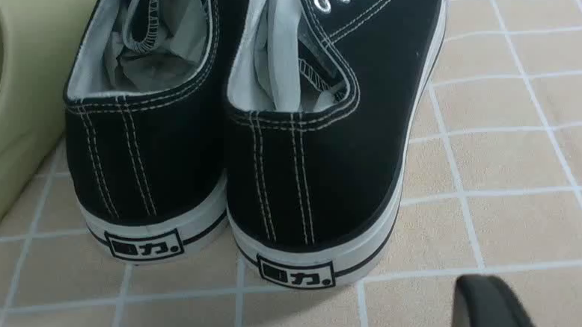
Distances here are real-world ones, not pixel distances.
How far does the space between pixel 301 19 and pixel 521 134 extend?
157 millimetres

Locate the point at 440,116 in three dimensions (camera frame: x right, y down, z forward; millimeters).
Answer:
(75, -24, 340)

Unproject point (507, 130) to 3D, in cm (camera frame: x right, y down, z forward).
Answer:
(10.4, -1.6, 32.7)

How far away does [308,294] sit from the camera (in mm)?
272

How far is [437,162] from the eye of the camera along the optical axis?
0.318m

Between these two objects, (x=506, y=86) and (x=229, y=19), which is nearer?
(x=229, y=19)

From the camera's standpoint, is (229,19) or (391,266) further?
(391,266)

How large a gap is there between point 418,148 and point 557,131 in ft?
0.214

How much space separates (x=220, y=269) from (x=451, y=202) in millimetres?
105

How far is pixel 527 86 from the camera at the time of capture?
34.8cm

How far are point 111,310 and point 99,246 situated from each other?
0.037 metres

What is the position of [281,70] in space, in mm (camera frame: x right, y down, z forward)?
(-3, -29, 213)

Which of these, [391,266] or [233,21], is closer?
[233,21]

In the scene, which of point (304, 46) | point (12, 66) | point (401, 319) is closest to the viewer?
point (304, 46)

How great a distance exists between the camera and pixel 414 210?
0.299m

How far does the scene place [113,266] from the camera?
0.967ft

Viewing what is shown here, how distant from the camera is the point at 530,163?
311 mm

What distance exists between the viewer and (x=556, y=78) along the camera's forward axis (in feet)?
1.147

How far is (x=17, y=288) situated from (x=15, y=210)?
0.161 ft

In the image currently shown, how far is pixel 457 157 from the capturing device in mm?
318

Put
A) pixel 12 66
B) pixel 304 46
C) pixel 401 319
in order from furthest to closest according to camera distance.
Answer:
pixel 12 66 > pixel 401 319 > pixel 304 46

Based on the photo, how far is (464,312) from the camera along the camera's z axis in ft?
0.326

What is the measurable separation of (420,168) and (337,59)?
0.396ft
